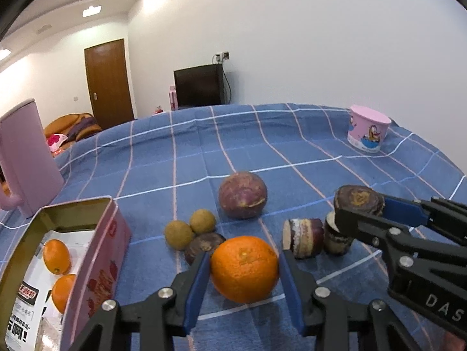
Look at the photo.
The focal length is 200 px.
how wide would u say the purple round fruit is Probably around 4.9 cm.
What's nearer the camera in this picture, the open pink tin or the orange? The nearer one is the orange.
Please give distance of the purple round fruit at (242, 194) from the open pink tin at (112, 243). Best guess: 13.3 cm.
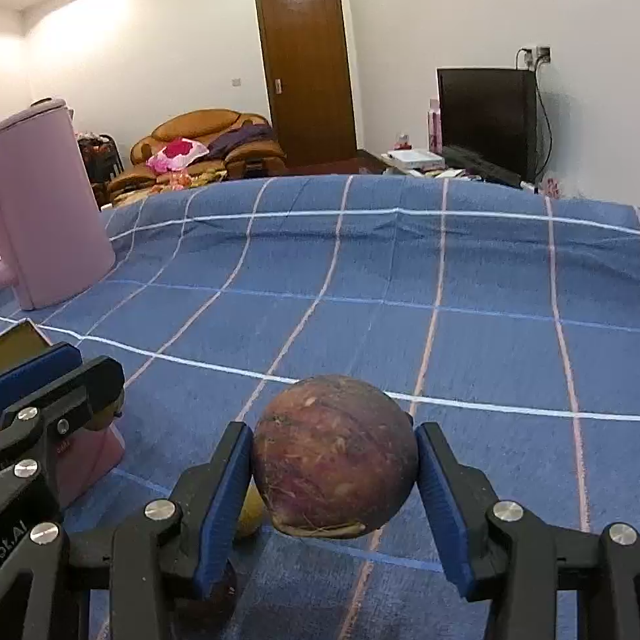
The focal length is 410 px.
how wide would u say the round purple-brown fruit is Probably around 4.5 cm.
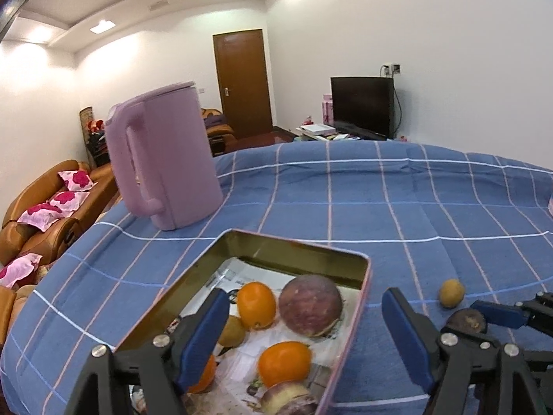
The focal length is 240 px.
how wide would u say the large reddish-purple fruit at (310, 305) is Probably around 4.8 cm.
